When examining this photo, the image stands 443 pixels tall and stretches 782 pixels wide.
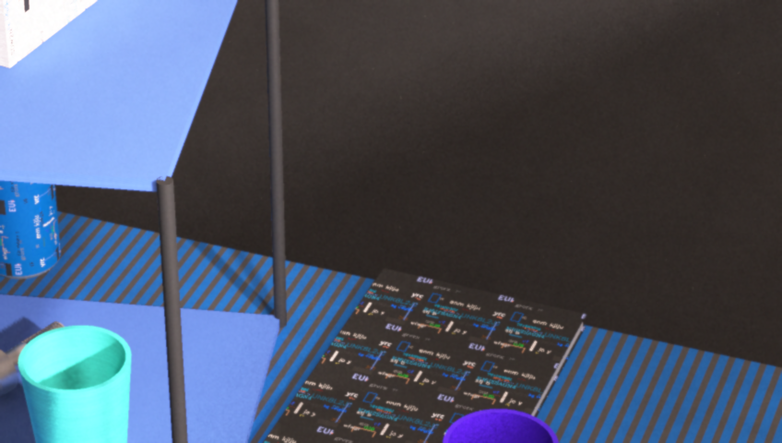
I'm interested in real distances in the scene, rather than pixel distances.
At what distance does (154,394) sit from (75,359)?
113 millimetres

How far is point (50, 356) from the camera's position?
1426mm

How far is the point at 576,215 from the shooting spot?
1.952 metres

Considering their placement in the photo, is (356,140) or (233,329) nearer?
(233,329)

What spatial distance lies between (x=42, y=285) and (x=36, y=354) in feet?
0.781

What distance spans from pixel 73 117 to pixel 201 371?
1.189ft

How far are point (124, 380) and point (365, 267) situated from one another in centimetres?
68.2

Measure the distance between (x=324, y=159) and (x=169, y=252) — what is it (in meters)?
0.818

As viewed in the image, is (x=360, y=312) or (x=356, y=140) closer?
(x=360, y=312)

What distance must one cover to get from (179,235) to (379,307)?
53.8cm

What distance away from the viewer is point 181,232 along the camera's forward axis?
2.112m

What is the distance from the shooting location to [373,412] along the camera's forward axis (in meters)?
1.515

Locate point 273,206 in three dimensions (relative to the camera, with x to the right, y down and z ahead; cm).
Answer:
(-7.7, -1.0, 155.6)

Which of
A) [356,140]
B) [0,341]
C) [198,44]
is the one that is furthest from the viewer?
[356,140]

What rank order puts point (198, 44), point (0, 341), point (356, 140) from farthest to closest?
point (356, 140)
point (0, 341)
point (198, 44)

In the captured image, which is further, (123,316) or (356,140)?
(356,140)

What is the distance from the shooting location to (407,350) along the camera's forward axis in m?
1.570

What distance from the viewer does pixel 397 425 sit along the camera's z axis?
150.4cm

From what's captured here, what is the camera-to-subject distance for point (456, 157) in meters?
1.964

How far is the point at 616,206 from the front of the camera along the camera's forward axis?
1934 millimetres

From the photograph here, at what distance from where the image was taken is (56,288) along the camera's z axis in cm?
164.7

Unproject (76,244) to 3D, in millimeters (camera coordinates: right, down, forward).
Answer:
(-224, 16, 1693)

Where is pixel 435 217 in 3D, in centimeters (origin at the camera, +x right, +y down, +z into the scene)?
(3.8, -0.4, 200.4)
